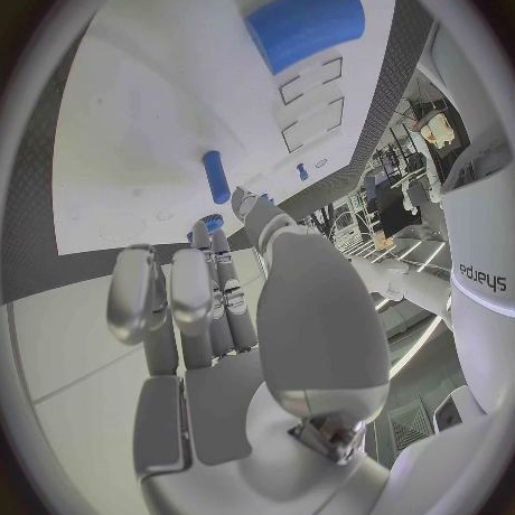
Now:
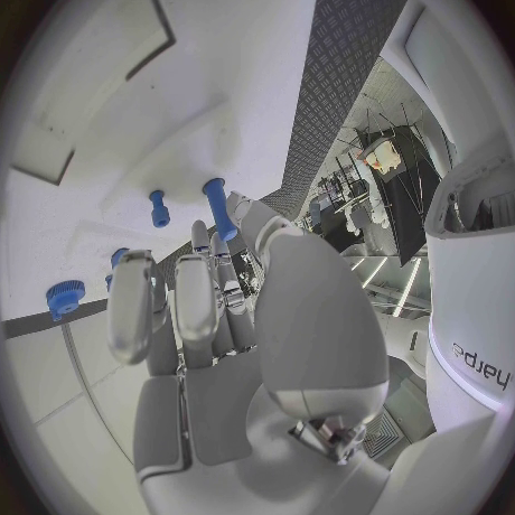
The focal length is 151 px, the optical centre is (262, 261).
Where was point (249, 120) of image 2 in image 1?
[344, 118]
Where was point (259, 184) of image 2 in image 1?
[339, 154]
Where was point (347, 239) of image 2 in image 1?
[404, 218]
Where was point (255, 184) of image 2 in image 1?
[337, 153]
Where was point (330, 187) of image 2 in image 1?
[386, 160]
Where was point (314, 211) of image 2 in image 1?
[369, 185]
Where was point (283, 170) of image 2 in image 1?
[354, 145]
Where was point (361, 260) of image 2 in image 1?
[417, 243]
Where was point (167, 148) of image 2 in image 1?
[311, 130]
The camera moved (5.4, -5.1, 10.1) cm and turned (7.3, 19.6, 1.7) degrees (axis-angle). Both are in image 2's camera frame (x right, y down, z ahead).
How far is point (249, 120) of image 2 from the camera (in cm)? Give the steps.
Same point in image 1: (344, 118)
Lens distortion: too large to triangulate
Depth ≈ 8.8 cm
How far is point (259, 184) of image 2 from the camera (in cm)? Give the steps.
Same point in image 1: (339, 154)
Lens distortion: too large to triangulate
Depth ≈ 18.2 cm
